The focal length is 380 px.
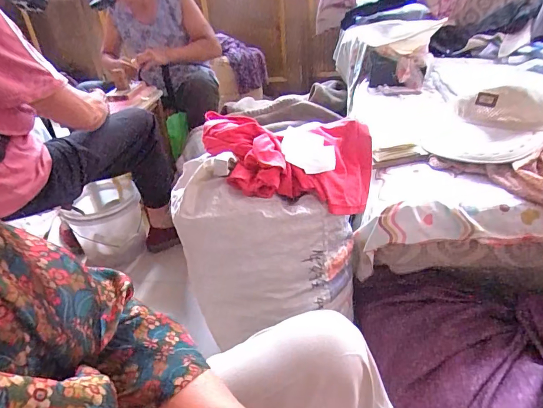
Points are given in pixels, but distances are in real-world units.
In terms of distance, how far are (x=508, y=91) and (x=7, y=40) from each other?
99.7cm

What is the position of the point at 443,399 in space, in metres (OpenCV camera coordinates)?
(0.298, 0.339, 0.658)

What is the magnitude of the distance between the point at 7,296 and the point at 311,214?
0.487m

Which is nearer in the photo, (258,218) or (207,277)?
(258,218)

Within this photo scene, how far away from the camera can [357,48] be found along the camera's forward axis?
1.540 metres

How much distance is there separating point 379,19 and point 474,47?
425mm

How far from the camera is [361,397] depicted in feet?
1.399

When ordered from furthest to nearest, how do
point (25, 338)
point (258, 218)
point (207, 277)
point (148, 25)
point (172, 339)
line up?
point (148, 25)
point (207, 277)
point (258, 218)
point (172, 339)
point (25, 338)

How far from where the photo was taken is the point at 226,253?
0.648 metres

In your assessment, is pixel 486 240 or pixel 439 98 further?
pixel 439 98

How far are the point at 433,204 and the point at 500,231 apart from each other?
127 mm

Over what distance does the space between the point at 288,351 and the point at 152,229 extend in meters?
0.982

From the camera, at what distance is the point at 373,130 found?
4.731ft

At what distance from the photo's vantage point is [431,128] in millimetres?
1360

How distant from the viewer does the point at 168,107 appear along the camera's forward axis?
166.0cm

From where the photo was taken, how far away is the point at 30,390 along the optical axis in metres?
0.164

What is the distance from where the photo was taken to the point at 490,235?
0.703 metres

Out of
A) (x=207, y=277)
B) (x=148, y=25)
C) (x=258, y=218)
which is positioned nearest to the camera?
(x=258, y=218)

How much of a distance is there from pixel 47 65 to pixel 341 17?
5.574ft

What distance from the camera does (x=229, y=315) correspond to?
75.2 centimetres

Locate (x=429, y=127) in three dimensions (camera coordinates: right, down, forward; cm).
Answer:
(56.6, -27.6, 136.0)

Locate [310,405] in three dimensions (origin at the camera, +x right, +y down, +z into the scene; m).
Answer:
(0.040, 0.209, 0.393)

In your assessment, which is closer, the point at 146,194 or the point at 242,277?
the point at 242,277
